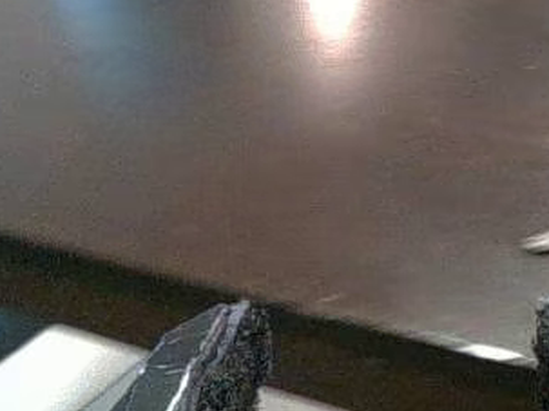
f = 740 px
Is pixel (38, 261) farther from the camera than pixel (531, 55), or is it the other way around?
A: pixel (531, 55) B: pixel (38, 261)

A

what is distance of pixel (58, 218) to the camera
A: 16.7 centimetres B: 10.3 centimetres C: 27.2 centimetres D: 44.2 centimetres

C

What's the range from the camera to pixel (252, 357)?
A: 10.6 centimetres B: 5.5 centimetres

A

